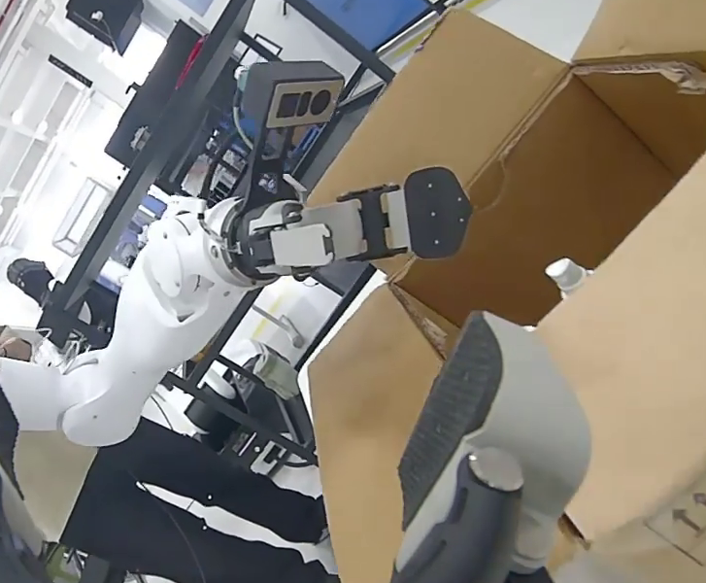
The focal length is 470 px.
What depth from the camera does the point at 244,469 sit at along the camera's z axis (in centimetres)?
128.4

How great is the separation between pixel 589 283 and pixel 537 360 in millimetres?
221

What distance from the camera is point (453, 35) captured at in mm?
452

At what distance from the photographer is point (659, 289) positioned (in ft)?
0.838

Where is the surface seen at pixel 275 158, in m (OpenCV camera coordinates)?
(-0.059, -0.098, 0.355)

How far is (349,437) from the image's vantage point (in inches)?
14.37

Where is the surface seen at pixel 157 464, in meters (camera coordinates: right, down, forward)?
(-0.511, 0.473, 1.154)

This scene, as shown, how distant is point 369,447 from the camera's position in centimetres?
34.0

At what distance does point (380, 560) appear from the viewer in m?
0.272

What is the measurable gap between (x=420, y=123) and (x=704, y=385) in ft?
1.049

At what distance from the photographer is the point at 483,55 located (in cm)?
44.5

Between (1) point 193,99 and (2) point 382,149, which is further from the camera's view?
(1) point 193,99

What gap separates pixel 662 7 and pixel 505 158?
0.146m

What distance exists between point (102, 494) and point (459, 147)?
1.063 meters

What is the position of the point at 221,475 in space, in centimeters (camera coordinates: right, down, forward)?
(-35.7, 52.0, 123.6)

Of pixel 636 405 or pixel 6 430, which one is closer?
pixel 6 430

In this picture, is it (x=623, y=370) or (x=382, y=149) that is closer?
(x=623, y=370)

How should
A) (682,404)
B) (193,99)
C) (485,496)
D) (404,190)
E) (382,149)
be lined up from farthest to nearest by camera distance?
1. (193,99)
2. (382,149)
3. (404,190)
4. (682,404)
5. (485,496)

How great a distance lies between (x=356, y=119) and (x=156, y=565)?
113.0 centimetres

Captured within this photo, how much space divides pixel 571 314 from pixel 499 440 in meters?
0.226

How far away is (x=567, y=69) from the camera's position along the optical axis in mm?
427

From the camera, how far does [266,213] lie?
0.347m

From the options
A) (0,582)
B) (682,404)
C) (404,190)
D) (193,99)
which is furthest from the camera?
(193,99)
